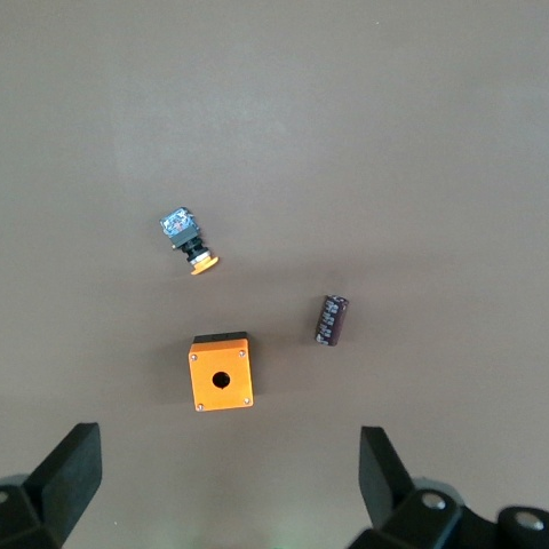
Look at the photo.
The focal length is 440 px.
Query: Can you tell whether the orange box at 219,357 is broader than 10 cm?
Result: nope
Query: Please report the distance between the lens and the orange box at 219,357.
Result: 53.5 cm
